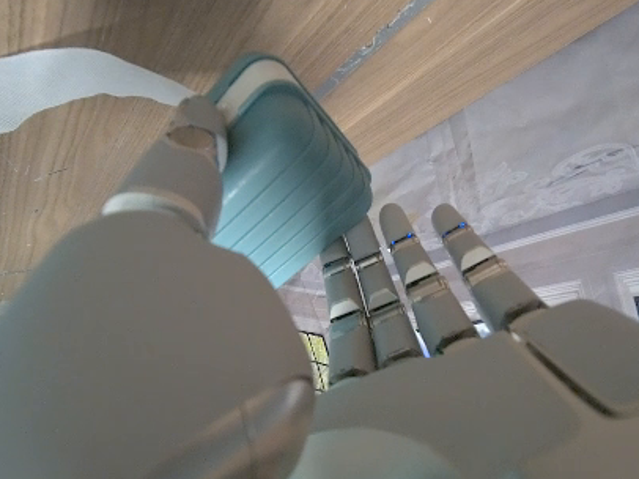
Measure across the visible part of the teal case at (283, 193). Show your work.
Real span ≈ 5.7 cm
Opposite edges: (228, 126), (325, 244)
Apparent span = √((325 − 228)² + (244 − 126)²) = 153 px
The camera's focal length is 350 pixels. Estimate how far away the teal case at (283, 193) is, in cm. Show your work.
Distance from the camera = focal length × real span / apparent span = 350 × 5.7 / 153 = 13.0 cm
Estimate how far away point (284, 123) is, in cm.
10.9
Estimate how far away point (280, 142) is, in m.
0.110
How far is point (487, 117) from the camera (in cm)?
51.4
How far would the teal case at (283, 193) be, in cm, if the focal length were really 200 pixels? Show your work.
Distance from the camera = focal length × real span / apparent span = 200 × 5.7 / 153 = 7.5 cm
